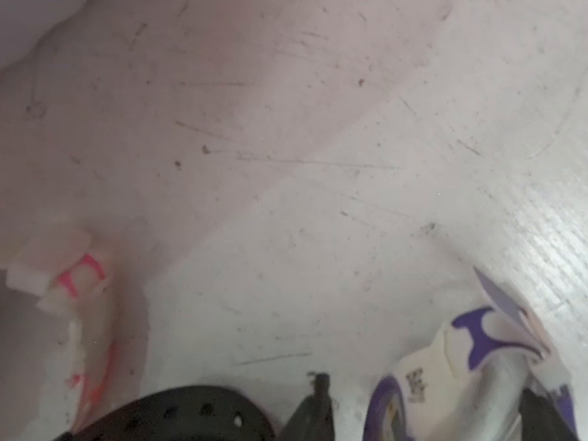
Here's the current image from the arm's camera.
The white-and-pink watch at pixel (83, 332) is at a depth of one hundred nineteen millimetres.
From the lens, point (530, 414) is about eighty-one millimetres away.
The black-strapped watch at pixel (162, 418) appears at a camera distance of one hundred fourteen millimetres.
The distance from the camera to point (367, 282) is one hundred thirteen millimetres.
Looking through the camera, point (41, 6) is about one hundred nine millimetres away.
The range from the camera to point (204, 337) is one hundred twenty-eight millimetres.
